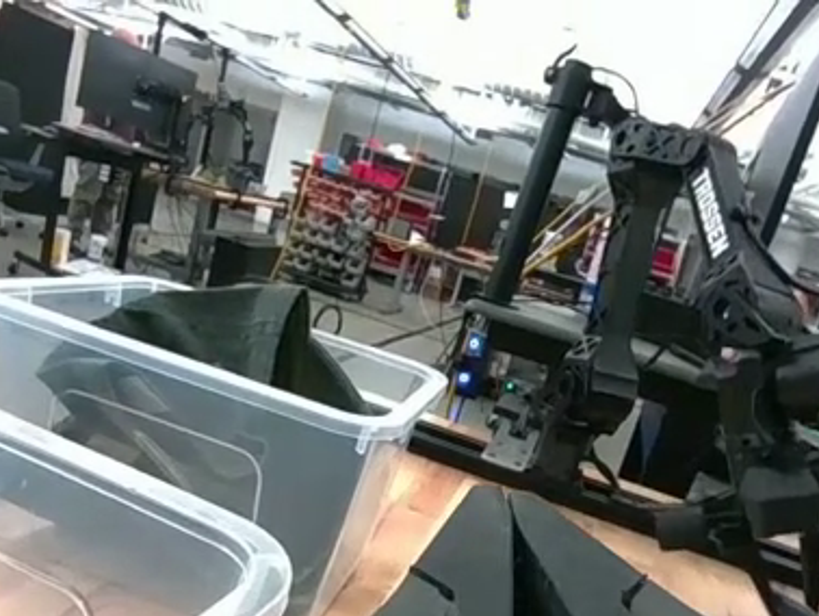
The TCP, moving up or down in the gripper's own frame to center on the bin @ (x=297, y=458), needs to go 11 cm down.
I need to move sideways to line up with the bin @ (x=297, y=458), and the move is 10 cm left.
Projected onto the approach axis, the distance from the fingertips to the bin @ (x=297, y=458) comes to 26 cm.
